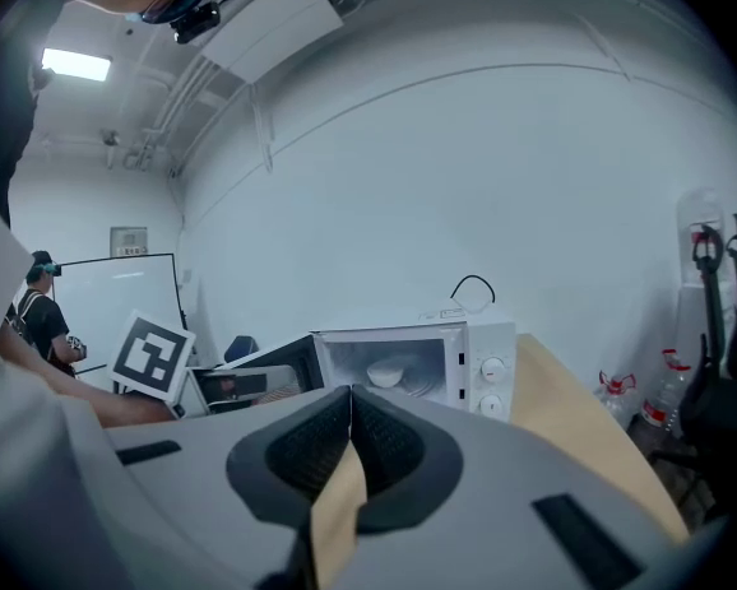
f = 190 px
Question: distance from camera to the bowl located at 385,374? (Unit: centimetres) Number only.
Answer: 47.3

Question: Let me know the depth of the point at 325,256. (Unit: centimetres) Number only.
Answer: 101.0

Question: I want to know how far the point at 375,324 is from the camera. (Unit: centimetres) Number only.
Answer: 40.8

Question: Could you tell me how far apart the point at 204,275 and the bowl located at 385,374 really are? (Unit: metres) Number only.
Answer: 1.983

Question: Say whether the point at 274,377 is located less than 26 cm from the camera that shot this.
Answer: yes

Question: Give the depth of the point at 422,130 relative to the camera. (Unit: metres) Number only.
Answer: 0.739

